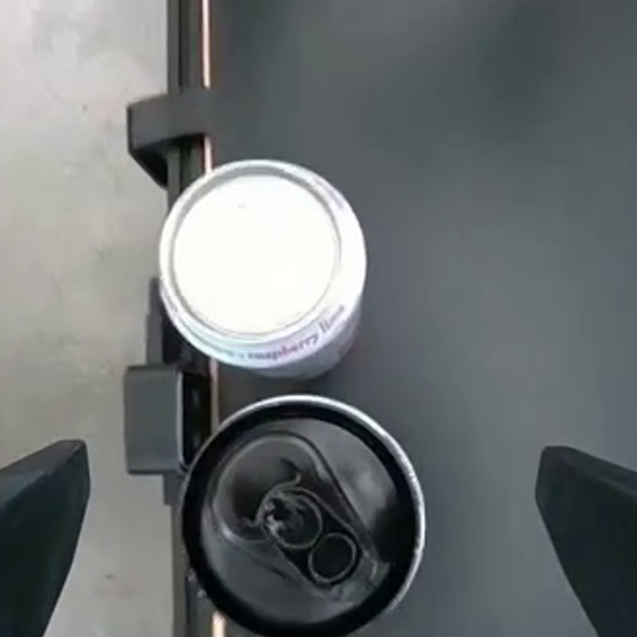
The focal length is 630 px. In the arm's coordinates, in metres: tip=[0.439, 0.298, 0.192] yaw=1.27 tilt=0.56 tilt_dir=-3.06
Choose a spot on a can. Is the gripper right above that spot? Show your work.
Can: at (263, 244)
Going straight down, the gripper lands at: (332, 462)
Offset right in the image: about -0.022 m
Offset up in the image: about 0.059 m
Image right, in the arm's axes = (cos(yaw), sin(yaw)) = (cos(1.27), sin(1.27)) = (0.296, 0.955)
Image up, in the arm's axes = (-sin(yaw), cos(yaw)) = (-0.955, 0.296)
Move = offset right * image right + offset up * image up = -0.022 * (0.296, 0.955) + 0.059 * (-0.955, 0.296) = (-0.063, -0.004) m
New position = tip + move = (0.439, 0.298) + (-0.063, -0.004) = (0.376, 0.294) m
Distance to move = sqrt((-0.063)^2 + (-0.004)^2) = 0.063 m
Lined up (within 0.02 m)? 0.063 >= 0.02, so no
